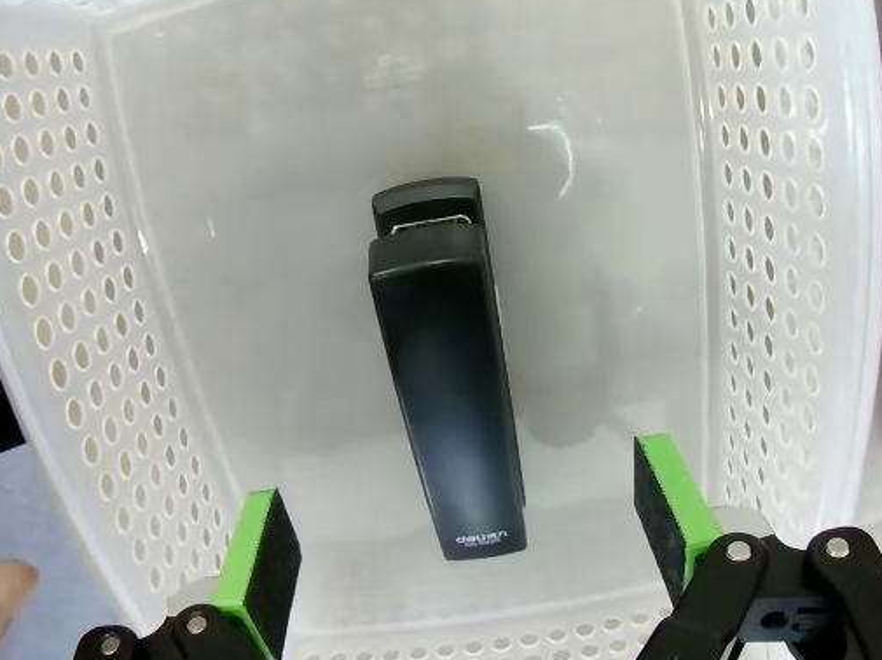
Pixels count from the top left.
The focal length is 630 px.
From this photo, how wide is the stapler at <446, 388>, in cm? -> I'd estimate 2.8 centimetres.
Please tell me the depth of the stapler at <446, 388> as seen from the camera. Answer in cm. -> Around 16.1 centimetres.
